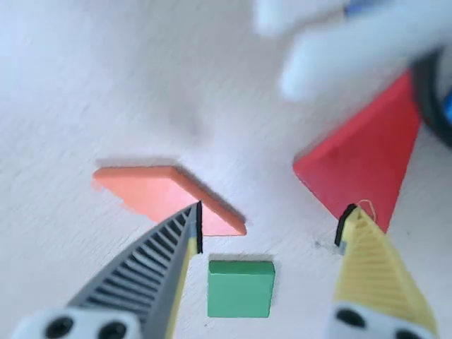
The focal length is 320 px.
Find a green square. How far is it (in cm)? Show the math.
Position in the image: (240, 288)
Edge pixels: (208, 285), (273, 287)
Size in pixels = sqrt((273 - 208)^2 + (287 - 285)^2) = 65 px
True size ≈ 3.3 cm
Depth = focal length * true size / size in pixels = 320 * 3.3 / 65 = 16.2 cm
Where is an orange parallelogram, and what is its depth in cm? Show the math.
Position in the image: (166, 194)
Edge pixels: (93, 174), (242, 215)
Size in pixels = sqrt((242 - 93)^2 + (215 - 174)^2) = 155 px
True size ≈ 6.9 cm
Depth = focal length * true size / size in pixels = 320 * 6.9 / 155 = 14.2 cm
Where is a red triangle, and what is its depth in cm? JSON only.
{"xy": [364, 170], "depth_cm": 14.0}
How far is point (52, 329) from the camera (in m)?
0.069
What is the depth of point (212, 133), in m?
0.133
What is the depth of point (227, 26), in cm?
11.4
